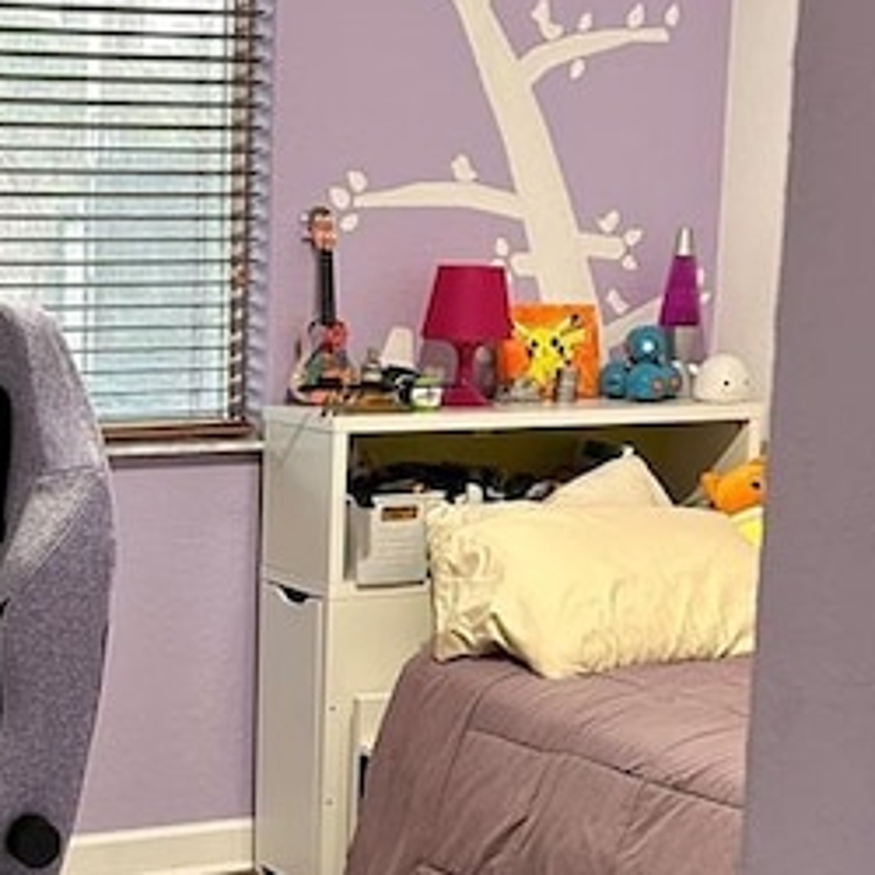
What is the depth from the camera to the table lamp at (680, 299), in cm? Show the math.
Edge pixels: (683, 229), (679, 366)
Actual size parallel to the image plane ≈ 30.1 cm
Apparent size = √((683 − 679)² + (366 − 229)²) = 137 px
Focal length ≈ 2140 px
Distance = focal length × actual size ÷ apparent size = 2140 × 30.1 ÷ 137 = 470.2 cm
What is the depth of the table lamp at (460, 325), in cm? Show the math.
Edge pixels: (467, 262), (467, 406)
Actual size parallel to the image plane ≈ 29.9 cm
Apparent size = 406 − 262 = 144 px
Distance = focal length × actual size ÷ apparent size = 2140 × 29.9 ÷ 144 = 444.3 cm
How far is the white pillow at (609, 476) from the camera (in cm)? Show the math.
Edge pixels: (549, 497), (669, 499)
Actual size parallel to the image plane ≈ 25.1 cm
Apparent size = √((669 − 549)² + (499 − 497)²) = 120 px
Distance = focal length × actual size ÷ apparent size = 2140 × 25.1 ÷ 120 = 447.6 cm
